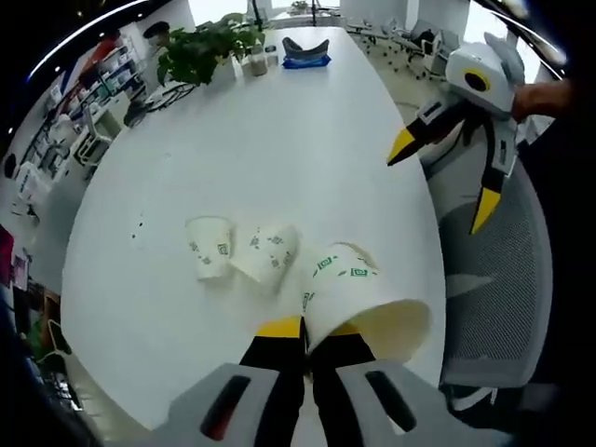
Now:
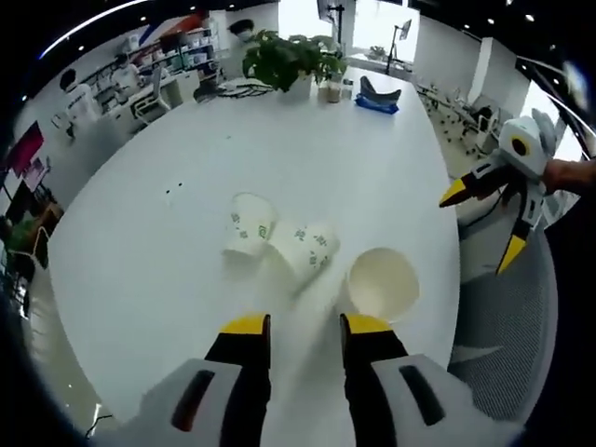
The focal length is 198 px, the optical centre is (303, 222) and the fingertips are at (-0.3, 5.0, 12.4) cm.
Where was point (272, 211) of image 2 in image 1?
[227, 225]
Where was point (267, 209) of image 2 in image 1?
[221, 225]
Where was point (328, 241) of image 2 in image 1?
[284, 237]
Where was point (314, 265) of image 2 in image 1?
[278, 267]
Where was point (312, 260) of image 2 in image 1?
[274, 263]
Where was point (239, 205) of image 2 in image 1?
[194, 233]
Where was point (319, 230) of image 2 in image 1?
[272, 230]
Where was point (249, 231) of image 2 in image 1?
[210, 255]
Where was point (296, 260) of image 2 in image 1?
[259, 269]
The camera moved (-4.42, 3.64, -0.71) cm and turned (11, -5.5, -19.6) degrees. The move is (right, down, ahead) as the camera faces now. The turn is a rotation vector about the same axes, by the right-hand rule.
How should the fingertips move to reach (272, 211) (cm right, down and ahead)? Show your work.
Same point in image 1: (227, 225)
Lens distortion: too large to triangulate
Estimated depth ≈ 28.0 cm
Right of the camera = (x − centre x) × depth / focal length = (272 − 303) × 28.0 / 198 = -4.4 cm
Down from the camera = (y − centre y) × depth / focal length = (211 − 222) × 28.0 / 198 = -1.6 cm
Offset = (right, down, depth) − fingertips = (-4.4, -1.6, 28.0) − (-0.3, 5.0, 12.4) = (-4.1, -6.6, 15.6) cm
Is that point where the fingertips would close? no
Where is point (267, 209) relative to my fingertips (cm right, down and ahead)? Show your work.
Same point in image 1: (221, 225)
Lens distortion: too large to triangulate
Estimated depth ≈ 27.1 cm
Right of the camera = (x − centre x) × depth / focal length = (267 − 303) × 27.1 / 198 = -4.9 cm
Down from the camera = (y − centre y) × depth / focal length = (209 − 222) × 27.1 / 198 = -1.8 cm
Offset = (right, down, depth) − fingertips = (-4.9, -1.8, 27.1) − (-0.3, 5.0, 12.4) = (-4.6, -6.8, 14.7) cm
Is that point where the fingertips would close? no
